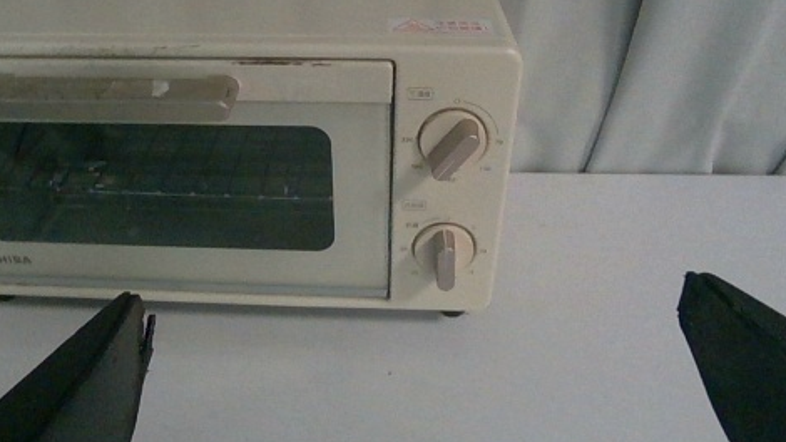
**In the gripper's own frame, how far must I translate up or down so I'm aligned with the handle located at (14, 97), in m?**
The gripper should go 0.074 meters down.

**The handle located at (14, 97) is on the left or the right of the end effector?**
Confirmed: left.

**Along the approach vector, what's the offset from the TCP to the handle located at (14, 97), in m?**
About 0.223 meters.

